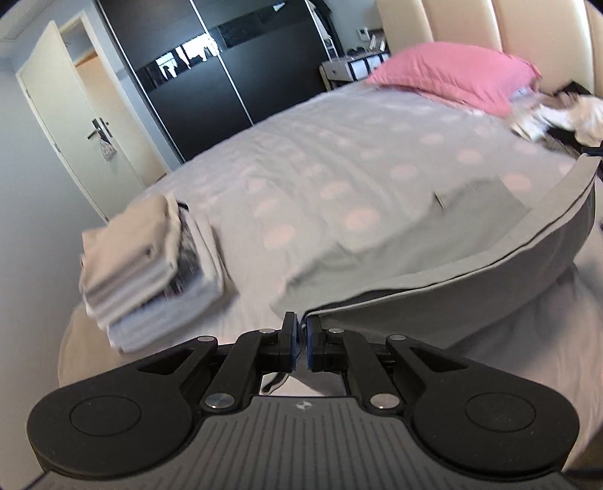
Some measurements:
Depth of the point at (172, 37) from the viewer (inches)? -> 60.8 inches.
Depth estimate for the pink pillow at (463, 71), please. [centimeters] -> 74.3 centimeters.
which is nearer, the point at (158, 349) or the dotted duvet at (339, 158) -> The point at (158, 349).
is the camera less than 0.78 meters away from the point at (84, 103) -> No.
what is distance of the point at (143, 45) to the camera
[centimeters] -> 148.4 centimeters.
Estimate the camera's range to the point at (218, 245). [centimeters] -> 64.2 centimeters.
